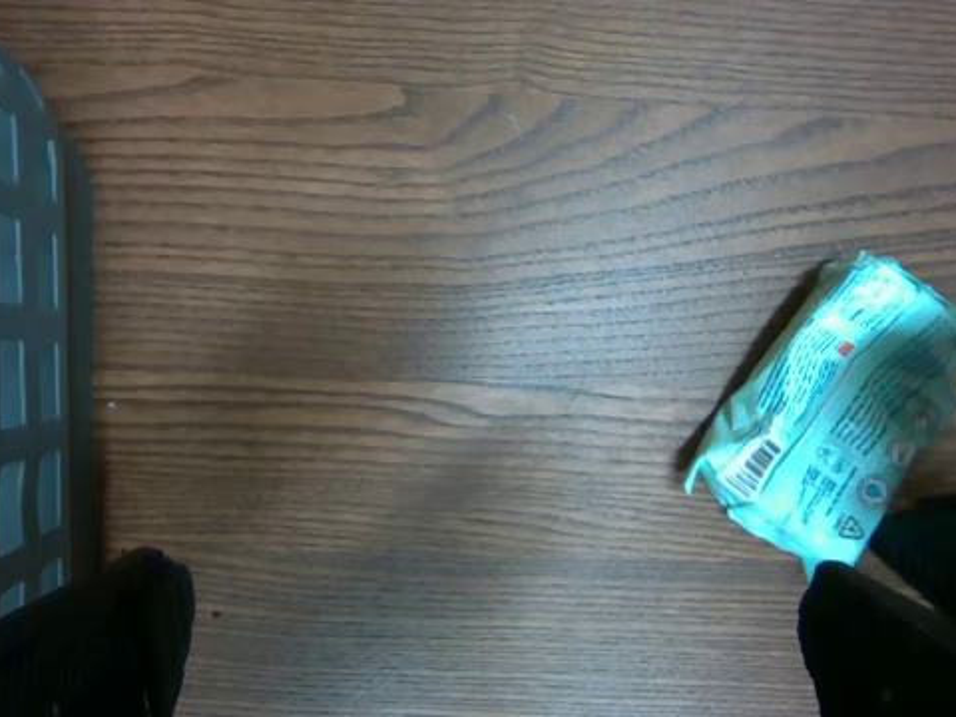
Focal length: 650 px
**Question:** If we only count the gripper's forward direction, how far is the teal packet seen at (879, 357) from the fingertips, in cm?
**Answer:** 15.4 centimetres more.

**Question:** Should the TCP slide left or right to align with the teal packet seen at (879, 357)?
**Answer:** Going by the photo, right.

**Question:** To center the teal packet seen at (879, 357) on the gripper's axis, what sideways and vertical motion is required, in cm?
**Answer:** The gripper should go 15.1 centimetres right and 3.6 centimetres down.

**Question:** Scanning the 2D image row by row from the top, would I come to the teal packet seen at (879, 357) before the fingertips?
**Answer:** Yes.

